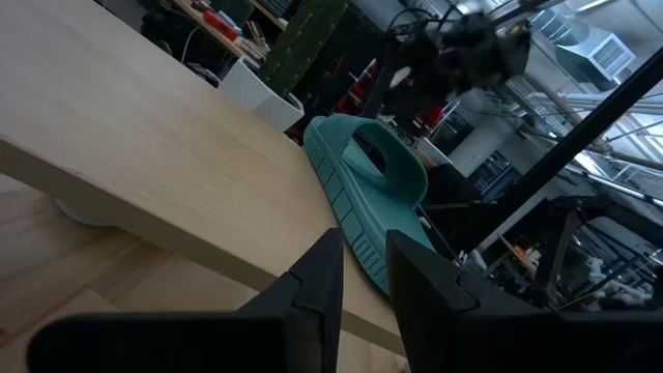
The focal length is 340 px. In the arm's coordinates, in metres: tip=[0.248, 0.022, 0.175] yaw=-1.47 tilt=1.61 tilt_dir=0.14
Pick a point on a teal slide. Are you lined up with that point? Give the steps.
Teal slide: pixel (355, 193)
Spot straight below the gripper: (259, 351)
Error right in the image ≈ 0.021 m
Error up in the image ≈ 0.141 m
Image right, in the arm's axes = (cos(yaw), sin(yaw)) = (cos(-1.47), sin(-1.47)) = (0.101, -0.995)
Image up, in the arm's axes = (-sin(yaw), cos(yaw)) = (0.995, 0.101)
Move = error right × image right + error up × image up = 0.021 × (0.101, -0.995) + 0.141 × (0.995, 0.101) = (0.142, -0.007) m
New position = tip + move = (0.248, 0.022) + (0.142, -0.007) = (0.390, 0.015) m
Distance to move = √(0.142² + (-0.007)²) = 0.142 m
Lined up (within 0.02 m)? 0.142 ≥ 0.02, so no
